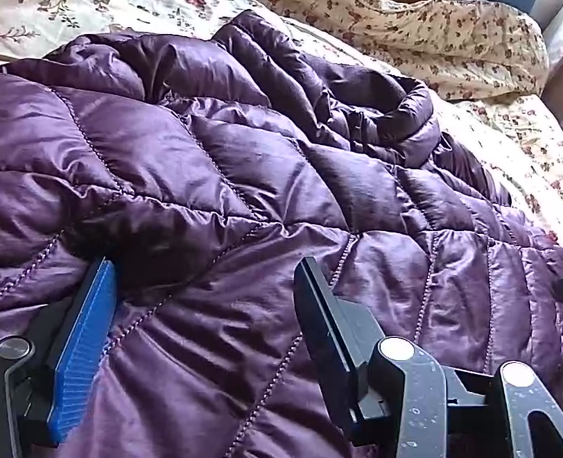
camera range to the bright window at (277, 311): no bright window in view
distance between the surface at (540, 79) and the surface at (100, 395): 136 cm
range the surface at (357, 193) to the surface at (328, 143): 8 cm
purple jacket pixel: (220, 198)
